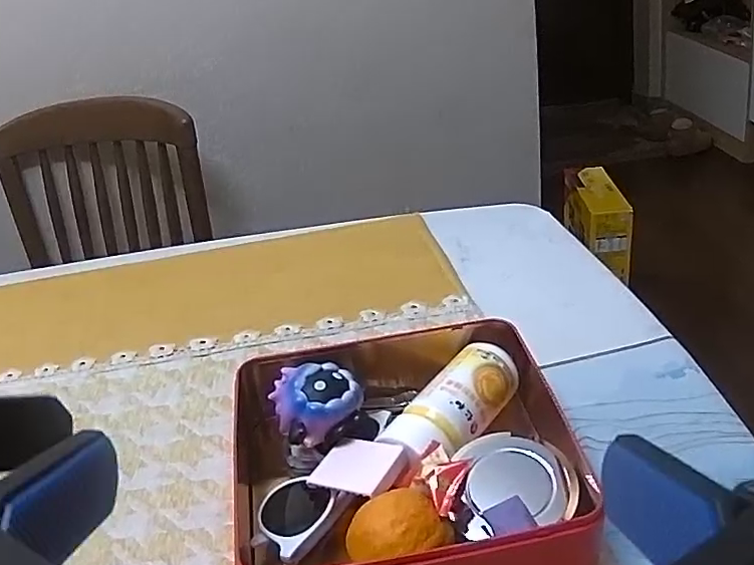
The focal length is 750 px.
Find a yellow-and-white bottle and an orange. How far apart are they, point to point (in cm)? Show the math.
Yellow-and-white bottle: pixel (460, 391), depth ≈ 43.2 cm
Orange: pixel (397, 525), depth ≈ 34.0 cm
Gap in the image plane ≈ 6.4 cm
Depth gap = 43.2 − 34.0 = 9.2 cm
Total distance = √(gap in the image plane² + depth gap²) = √(6.4² + 9.2²) = 11.2 cm
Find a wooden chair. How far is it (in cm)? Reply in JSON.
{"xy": [103, 179], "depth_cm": 131.7}
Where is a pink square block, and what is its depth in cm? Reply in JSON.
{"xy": [359, 470], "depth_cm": 39.2}
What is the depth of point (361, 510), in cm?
35.6
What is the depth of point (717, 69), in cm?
258.6
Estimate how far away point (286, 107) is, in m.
1.37
